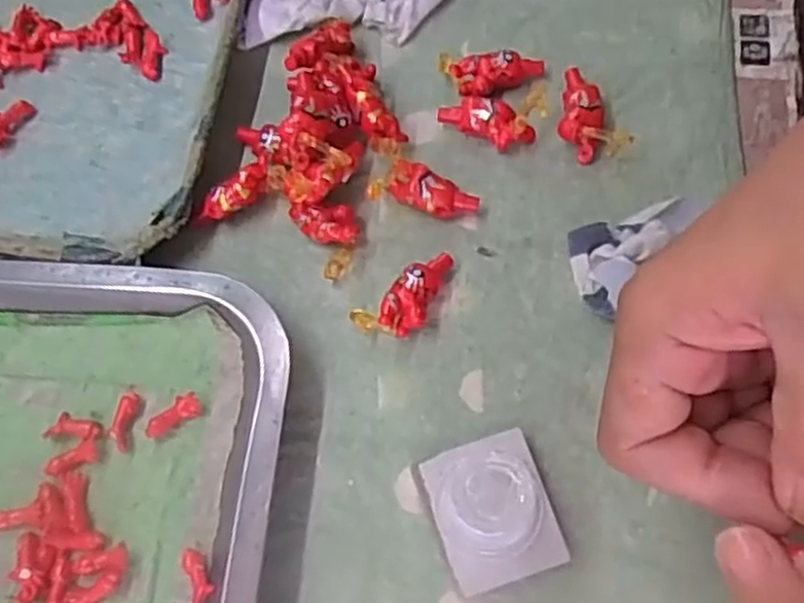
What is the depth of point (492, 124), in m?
0.336
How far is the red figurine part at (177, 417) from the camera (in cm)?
30.6
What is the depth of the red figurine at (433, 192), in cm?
33.3
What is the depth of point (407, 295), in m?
0.309
